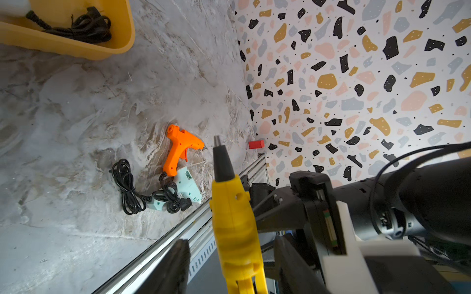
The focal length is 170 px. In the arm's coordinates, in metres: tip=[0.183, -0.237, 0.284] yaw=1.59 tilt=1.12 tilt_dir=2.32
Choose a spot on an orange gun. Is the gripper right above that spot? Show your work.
Orange gun: at (184, 140)
Spot straight below the gripper: (230, 245)
Gap right in the picture ≈ 0.165 m, after correcting for the viewing angle (in raw pixels, the point is left of the landing spot)
Gap up in the picture ≈ 0.128 m
Picture right, in the arm's axes = (cos(yaw), sin(yaw)) = (cos(1.59), sin(1.59)) = (-0.019, 1.000)
Picture up, in the arm's axes = (-sin(yaw), cos(yaw)) = (-1.000, -0.019)
Move = gap right × picture right + gap up × picture up = 0.165 × (-0.019, 1.000) + 0.128 × (-1.000, -0.019) = (-0.131, 0.163) m
Target = tip + move = (0.183, -0.237) + (-0.131, 0.163) = (0.052, -0.074) m
Distance to move = √((-0.131)² + 0.163²) = 0.209 m
Lined up (within 0.02 m)? 0.209 ≥ 0.02, so no
